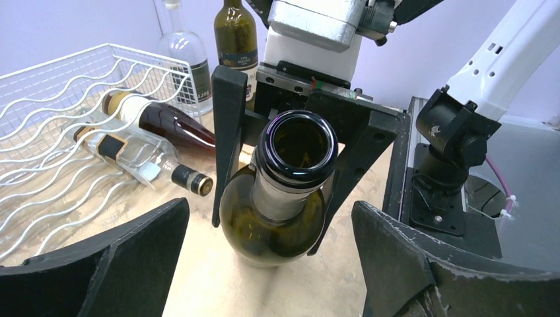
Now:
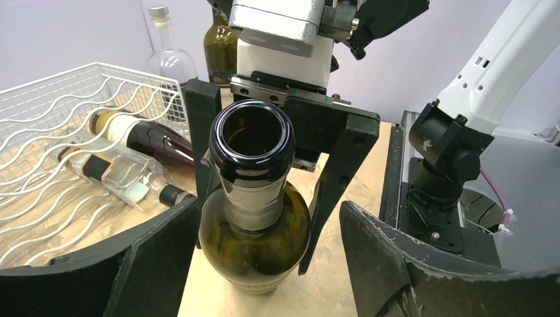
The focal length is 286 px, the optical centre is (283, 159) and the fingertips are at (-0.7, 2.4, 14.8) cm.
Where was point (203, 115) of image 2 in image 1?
[228, 102]
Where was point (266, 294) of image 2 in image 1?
[273, 269]
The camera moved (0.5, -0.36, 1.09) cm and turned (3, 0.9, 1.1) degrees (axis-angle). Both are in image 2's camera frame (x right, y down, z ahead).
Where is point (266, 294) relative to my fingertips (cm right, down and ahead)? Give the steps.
In image 1: (273, 269)
Lens distortion: small
Corrected for the turn = (273, 269) rotated by (-3, -0.9, -1.1) degrees = (271, 287)
Disparity in y = 287 - 294 = -7 px, too small to triangulate
Depth by eye ≈ 33.0 cm
Right of the camera = (x - centre x) * depth / focal length = (266 - 283) * 33.0 / 286 = -2.0 cm
Down from the camera = (y - centre y) * depth / focal length = (294 - 159) * 33.0 / 286 = 15.6 cm
From the fingertips = (right, down, depth) - fingertips = (-2.0, 15.6, 33.0) - (-0.7, 2.4, 14.8) = (-1.3, 13.2, 18.2) cm
If I closed now, would that point be between the fingertips? no
